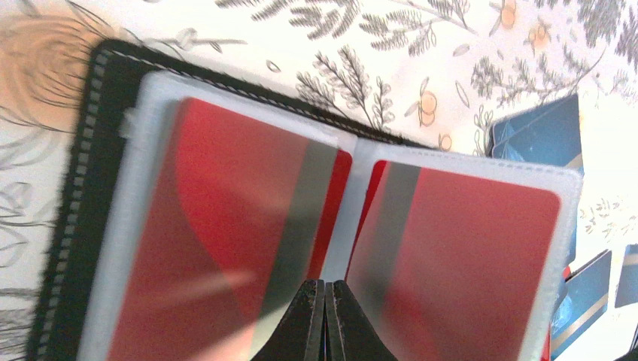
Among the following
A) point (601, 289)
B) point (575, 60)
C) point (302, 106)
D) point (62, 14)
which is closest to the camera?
point (62, 14)

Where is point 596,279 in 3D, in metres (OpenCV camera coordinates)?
(0.203, 0.074, 0.237)

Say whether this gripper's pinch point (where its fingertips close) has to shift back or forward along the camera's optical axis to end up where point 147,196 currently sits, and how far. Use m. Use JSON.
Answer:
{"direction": "back", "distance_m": 0.017}

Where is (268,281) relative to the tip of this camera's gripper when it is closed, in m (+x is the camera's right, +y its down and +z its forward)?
(-0.017, -0.004, 0.003)

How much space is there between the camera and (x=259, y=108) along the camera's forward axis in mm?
94

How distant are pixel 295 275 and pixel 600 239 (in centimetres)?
25.0

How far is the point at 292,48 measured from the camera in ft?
0.336

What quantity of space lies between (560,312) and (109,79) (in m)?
0.274

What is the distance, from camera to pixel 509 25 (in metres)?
0.154

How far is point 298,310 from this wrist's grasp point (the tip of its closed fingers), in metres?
0.024

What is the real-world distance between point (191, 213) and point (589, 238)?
0.265 meters

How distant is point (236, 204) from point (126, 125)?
0.110 feet

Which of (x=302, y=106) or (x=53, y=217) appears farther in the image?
(x=302, y=106)

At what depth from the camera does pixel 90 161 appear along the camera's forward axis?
7.8cm

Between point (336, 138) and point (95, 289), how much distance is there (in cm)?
8.2

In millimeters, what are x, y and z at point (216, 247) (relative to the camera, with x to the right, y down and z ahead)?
(-28, 18, 87)

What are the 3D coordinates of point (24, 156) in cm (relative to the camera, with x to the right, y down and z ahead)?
(-6.8, -0.5, 7.4)

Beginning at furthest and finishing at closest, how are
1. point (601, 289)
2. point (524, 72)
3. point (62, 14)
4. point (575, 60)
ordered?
point (601, 289) → point (575, 60) → point (524, 72) → point (62, 14)

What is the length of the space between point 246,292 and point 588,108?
232mm

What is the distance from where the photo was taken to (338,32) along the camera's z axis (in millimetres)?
110

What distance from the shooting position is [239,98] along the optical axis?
0.092 m

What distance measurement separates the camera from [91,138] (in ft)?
0.257

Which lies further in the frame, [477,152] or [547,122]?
[547,122]

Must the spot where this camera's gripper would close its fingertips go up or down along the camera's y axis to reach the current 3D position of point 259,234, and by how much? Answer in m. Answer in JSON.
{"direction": "up", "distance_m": 0.019}

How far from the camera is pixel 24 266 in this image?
77 millimetres

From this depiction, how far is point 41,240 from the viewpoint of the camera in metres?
0.078
